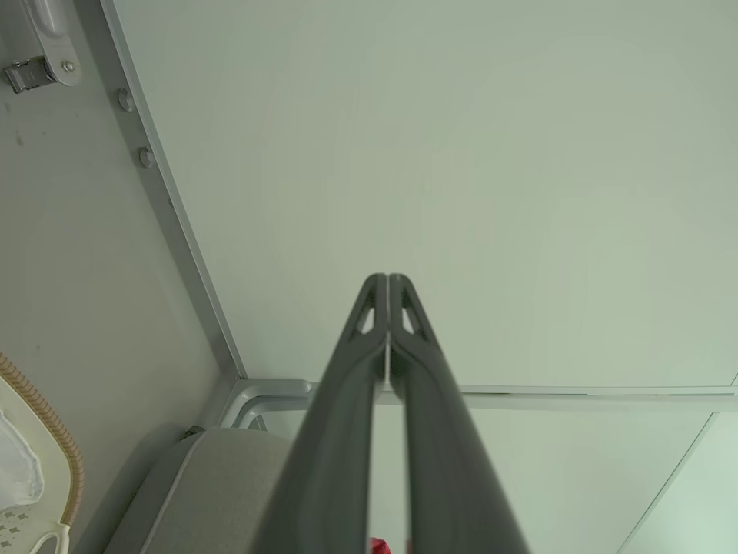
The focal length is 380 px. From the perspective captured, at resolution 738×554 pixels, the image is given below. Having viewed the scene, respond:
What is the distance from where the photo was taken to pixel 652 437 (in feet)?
2.978

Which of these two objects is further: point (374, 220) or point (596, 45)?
point (374, 220)

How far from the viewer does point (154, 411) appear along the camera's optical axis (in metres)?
0.725

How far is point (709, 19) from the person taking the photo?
0.434 meters

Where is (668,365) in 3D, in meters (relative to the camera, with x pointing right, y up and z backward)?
(0.636, -0.187, -0.768)

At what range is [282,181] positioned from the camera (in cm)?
63.8

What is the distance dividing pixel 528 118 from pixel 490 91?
0.070 meters

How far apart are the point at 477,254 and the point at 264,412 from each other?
0.690m

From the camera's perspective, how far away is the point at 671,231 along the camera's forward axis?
596 millimetres

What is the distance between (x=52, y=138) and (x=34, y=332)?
271 mm

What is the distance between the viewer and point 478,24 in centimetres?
48.0

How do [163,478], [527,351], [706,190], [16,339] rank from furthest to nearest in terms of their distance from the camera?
[527,351] > [163,478] > [706,190] > [16,339]

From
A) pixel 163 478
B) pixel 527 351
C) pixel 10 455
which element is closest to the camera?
pixel 10 455

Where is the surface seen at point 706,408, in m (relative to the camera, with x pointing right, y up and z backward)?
(0.743, -0.291, -0.786)

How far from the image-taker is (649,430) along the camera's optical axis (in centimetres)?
89.4

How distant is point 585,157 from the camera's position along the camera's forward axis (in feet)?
1.817

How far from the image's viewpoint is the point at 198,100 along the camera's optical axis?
22.67 inches

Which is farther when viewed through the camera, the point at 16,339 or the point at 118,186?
the point at 118,186

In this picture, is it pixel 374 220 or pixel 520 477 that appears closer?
pixel 374 220

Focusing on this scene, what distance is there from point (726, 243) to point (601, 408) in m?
0.450

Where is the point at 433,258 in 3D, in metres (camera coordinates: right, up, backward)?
(0.120, 0.036, -0.693)

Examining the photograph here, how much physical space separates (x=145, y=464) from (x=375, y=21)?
844mm

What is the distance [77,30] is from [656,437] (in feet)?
4.733
